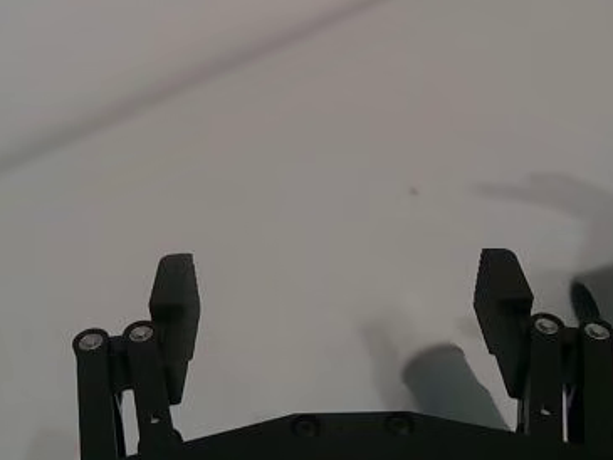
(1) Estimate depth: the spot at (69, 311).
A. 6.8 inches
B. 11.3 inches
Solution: B.
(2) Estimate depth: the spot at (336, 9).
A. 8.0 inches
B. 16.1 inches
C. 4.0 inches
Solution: B.
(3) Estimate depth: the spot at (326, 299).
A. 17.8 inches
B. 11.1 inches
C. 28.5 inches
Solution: B.
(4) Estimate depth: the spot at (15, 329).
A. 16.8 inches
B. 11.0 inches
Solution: B.
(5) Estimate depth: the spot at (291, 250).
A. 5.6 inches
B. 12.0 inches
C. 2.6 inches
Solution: B.
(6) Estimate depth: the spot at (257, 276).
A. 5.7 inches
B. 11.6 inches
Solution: B.
